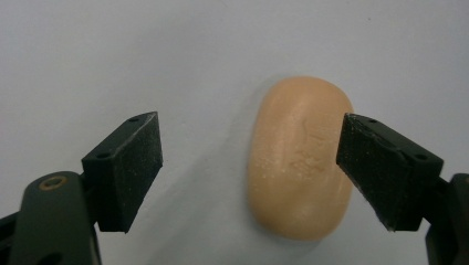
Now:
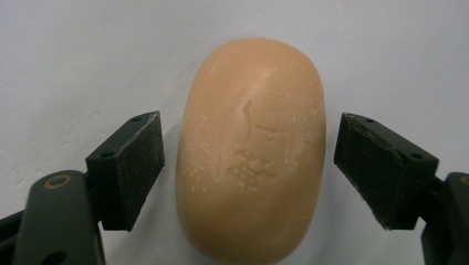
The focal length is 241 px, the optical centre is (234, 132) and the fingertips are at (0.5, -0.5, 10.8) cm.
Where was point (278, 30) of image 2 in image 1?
[318, 71]
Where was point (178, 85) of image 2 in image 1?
[245, 106]
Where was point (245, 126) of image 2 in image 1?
[303, 134]
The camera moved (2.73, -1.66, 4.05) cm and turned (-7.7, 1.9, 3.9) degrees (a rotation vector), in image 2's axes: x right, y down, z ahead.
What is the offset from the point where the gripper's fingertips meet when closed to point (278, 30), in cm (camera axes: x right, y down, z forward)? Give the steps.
Same point in image 1: (318, 71)
Lens distortion: small
Corrected for the turn = (318, 71) rotated by (7.7, -1.9, -3.9) degrees = (307, 30)
Shift in x = 307 - 278 = 29 px
Pixels from centre = 307 - 234 = 73 px
Depth = (focal length × move right - pixels from centre × move ahead) / shift = (241 × 2.73 - 73 × 4.05) / 29 = (657.93 - 295.65) / 29 = 362.28 / 29 = 12.5 cm
Right of the camera = (x - centre x) × depth / focal length = (278 - 234) × 12.5 / 241 = 2.3 cm
Down from the camera = (y - centre y) × depth / focal length = (30 - 132) × 12.5 / 241 = -5.3 cm
Offset = (right, down, depth) - fingertips = (2.3, -5.3, 12.5) - (0.5, -0.5, 10.8) = (1.8, -4.8, 1.7) cm
Is that point where the fingertips would close? no
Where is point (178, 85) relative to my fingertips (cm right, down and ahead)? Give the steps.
Same point in image 1: (245, 106)
Lens distortion: small
Corrected for the turn = (245, 106) rotated by (7.7, -1.9, -3.9) degrees = (234, 72)
Shift in x = 234 - 178 = 56 px
Pixels from centre = 234 - 234 = 0 px
Depth = (focal length × move right - pixels from centre × move ahead) / shift = (241 × 2.73 - 0 × 4.05) / 56 = (657.93 - 0) / 56 = 657.93 / 56 = 11.7 cm
Right of the camera = (x - centre x) × depth / focal length = (178 - 234) × 11.7 / 241 = -2.7 cm
Down from the camera = (y - centre y) × depth / focal length = (85 - 132) × 11.7 / 241 = -2.3 cm
Offset = (right, down, depth) - fingertips = (-2.7, -2.3, 11.7) - (0.5, -0.5, 10.8) = (-3.2, -1.8, 0.9) cm
Is that point where the fingertips would close? no
